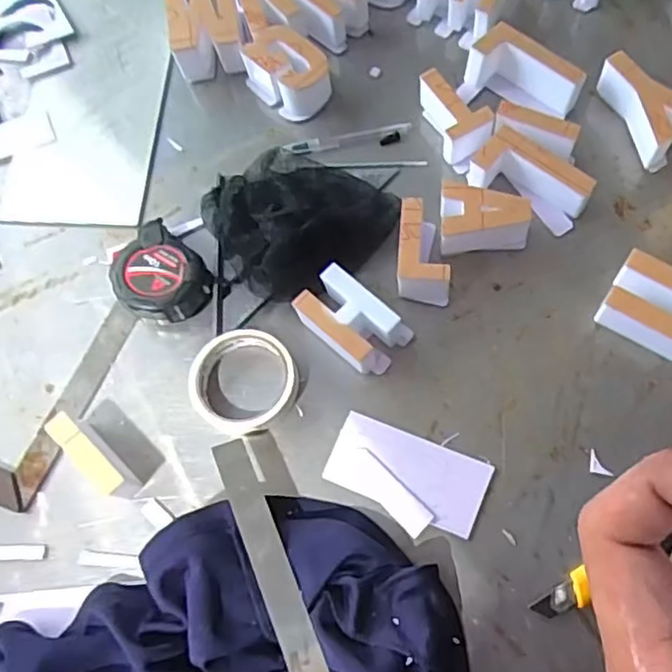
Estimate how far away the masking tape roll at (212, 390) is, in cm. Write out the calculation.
Opposite edges: (187, 383), (300, 383)
Real size ≈ 9.9 cm
Apparent size = 300 - 187 = 113 px
Focal length ≈ 650 px
Distance from the camera = focal length · real size / apparent size = 650 · 9.9 / 113 = 56.9 cm
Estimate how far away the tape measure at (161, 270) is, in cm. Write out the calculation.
Opposite edges: (126, 245), (197, 314)
Real size ≈ 9.1 cm
Apparent size = √((197 - 126)² + (314 - 245)²) = 99 px
Distance from the camera = focal length · real size / apparent size = 650 · 9.1 / 99 = 59.7 cm
